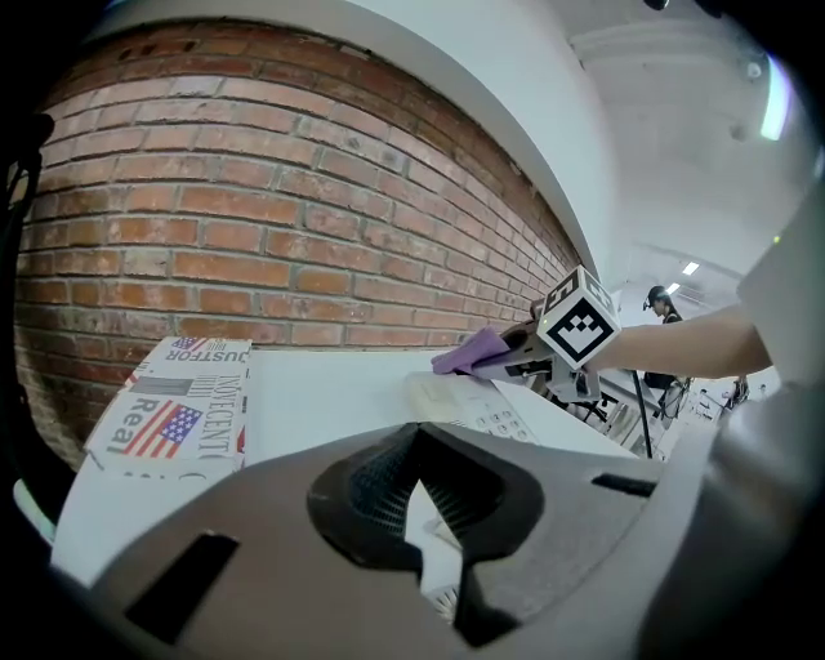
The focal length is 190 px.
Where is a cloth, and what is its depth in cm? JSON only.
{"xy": [485, 344], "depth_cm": 26.3}
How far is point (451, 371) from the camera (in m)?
0.309
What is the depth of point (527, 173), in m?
0.527
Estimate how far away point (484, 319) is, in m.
0.719
